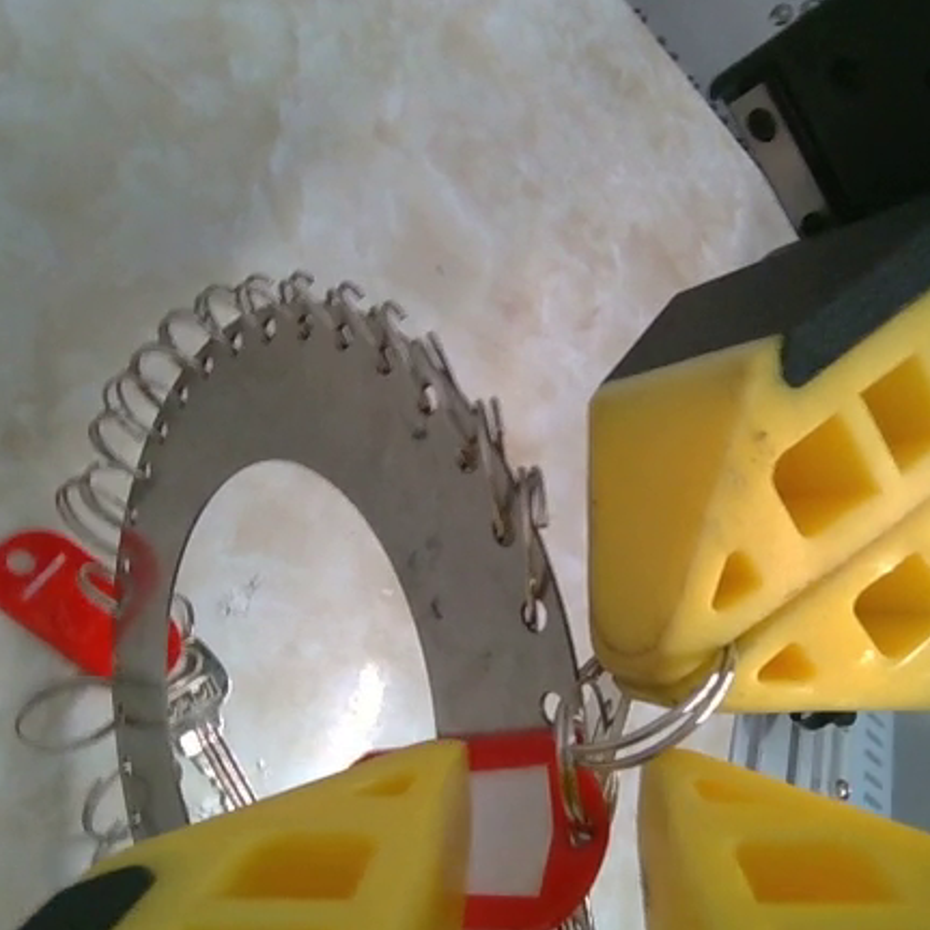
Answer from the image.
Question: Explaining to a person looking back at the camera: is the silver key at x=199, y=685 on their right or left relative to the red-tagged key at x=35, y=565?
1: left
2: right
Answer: 1: left

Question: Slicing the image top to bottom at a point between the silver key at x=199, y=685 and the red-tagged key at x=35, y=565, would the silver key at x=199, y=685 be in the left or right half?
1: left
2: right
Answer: 2: right

